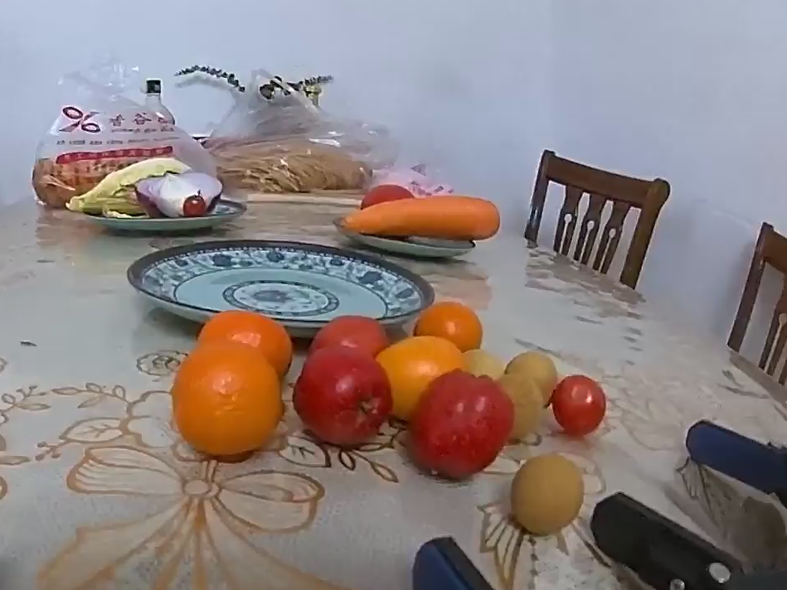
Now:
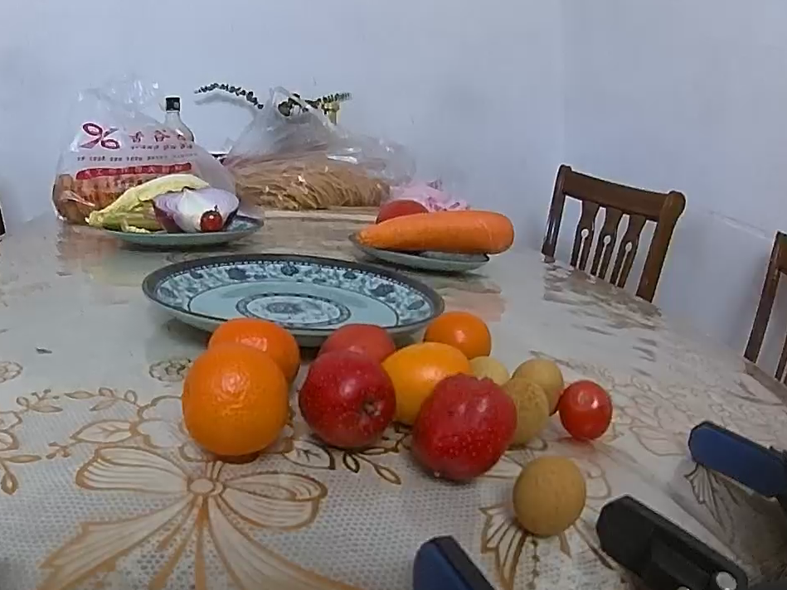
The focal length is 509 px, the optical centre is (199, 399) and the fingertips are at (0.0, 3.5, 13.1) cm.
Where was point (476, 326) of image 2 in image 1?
[467, 317]
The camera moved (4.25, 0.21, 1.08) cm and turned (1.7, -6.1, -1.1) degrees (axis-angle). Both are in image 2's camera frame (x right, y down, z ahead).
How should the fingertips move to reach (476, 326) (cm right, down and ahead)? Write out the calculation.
Match in image 1: (467, 317)
Lens distortion: too large to triangulate
Estimated depth ≈ 20.5 cm
Right of the camera ≈ 12.6 cm
Down from the camera ≈ -3.3 cm
Offset = (right, down, depth) - fingertips = (12.6, -3.3, 20.5) - (0.0, 3.5, 13.1) = (12.6, -6.8, 7.4) cm
Between the fingers? no
